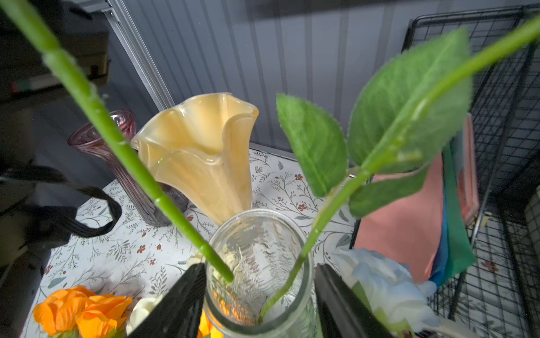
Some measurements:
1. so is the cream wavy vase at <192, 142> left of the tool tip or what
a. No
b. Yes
b
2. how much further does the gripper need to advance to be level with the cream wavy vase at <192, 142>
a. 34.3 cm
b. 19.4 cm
b
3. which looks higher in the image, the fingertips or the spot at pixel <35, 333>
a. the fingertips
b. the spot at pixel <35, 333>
a
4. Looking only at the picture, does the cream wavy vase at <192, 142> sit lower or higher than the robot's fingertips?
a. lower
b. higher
b
